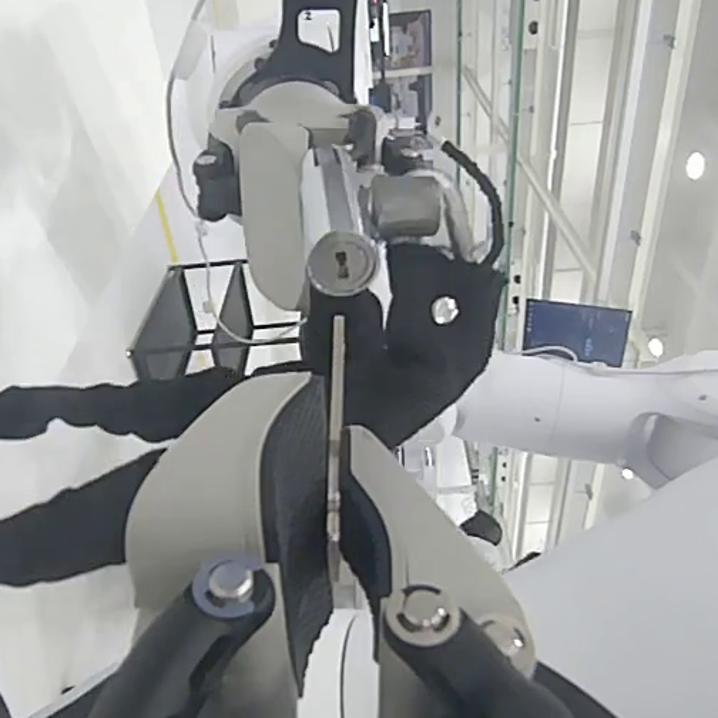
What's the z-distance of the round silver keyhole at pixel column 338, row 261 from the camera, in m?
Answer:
The round silver keyhole at pixel column 338, row 261 sits about 0.164 meters away.
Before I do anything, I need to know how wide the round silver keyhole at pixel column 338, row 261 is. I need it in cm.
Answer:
About 1.7 centimeters across.
